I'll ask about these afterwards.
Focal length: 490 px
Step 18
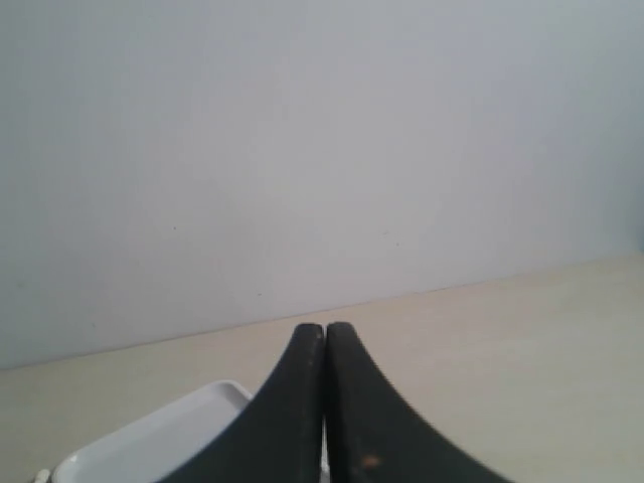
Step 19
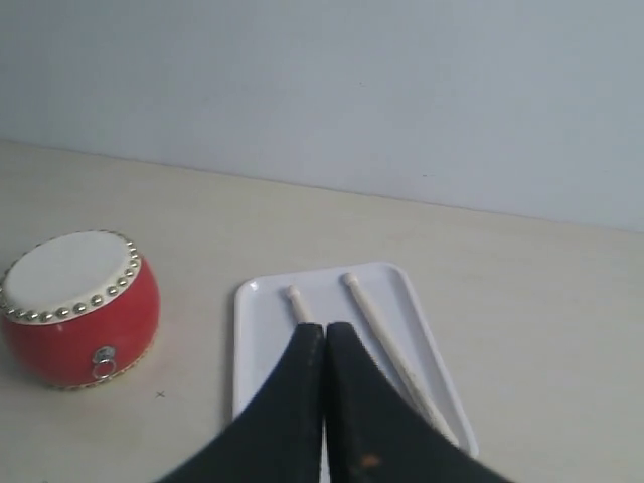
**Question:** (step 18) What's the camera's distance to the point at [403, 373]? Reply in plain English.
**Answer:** Along the camera's viewing axis, the point at [403, 373] is 0.529 m out.

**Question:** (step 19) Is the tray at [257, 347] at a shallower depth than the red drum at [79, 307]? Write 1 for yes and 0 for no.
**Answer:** 0

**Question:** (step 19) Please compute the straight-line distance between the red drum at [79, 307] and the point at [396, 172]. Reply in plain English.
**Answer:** The direct distance between the red drum at [79, 307] and the point at [396, 172] works out to 0.425 m.

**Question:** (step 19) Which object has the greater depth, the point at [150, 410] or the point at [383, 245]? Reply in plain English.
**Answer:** Of the point at [150, 410] and the point at [383, 245], the camera is farther from the point at [383, 245].

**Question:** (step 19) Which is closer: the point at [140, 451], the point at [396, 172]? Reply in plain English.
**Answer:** In the comparison between the point at [140, 451] and the point at [396, 172], the closer to the camera is the point at [140, 451].

